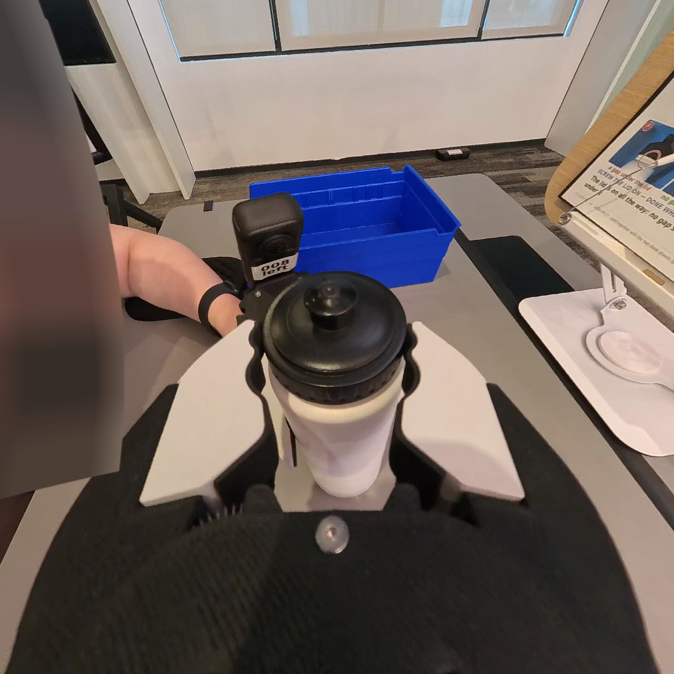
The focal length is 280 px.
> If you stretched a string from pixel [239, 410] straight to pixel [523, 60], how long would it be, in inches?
Roughly 138.9 in.
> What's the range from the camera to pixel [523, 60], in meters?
It's roughly 2.299 m from the lens.
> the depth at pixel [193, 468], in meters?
Estimated at 0.065 m.
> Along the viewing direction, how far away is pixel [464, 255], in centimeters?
About 49.6 cm.
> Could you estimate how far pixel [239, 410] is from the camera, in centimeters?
That's 8.0 cm.
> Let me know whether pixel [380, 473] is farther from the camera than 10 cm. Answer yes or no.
yes
